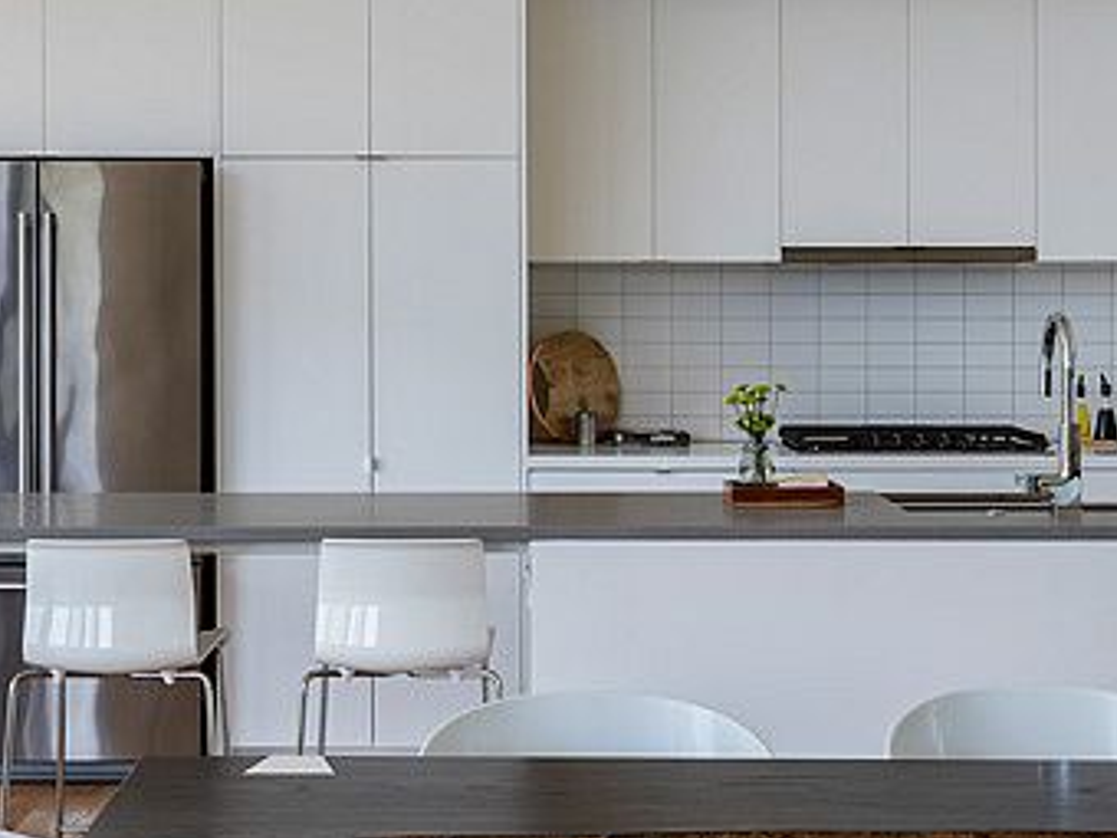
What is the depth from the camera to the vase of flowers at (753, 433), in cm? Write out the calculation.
Opposite edges: (757, 381), (748, 485)
True size parallel to the image plane ≈ 23.8 cm
Size in pixels = sqrt((757 - 748)^2 + (485 - 381)^2) = 104 px
Focal length ≈ 2250 px
Distance = focal length * true size / size in pixels = 2250 * 23.8 / 104 = 514.9 cm
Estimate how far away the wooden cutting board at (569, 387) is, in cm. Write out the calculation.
Opposite edges: (575, 328), (575, 444)
True size parallel to the image plane ≈ 35.4 cm
Size in pixels = 444 - 328 = 116 px
Distance = focal length * true size / size in pixels = 2250 * 35.4 / 116 = 686.6 cm
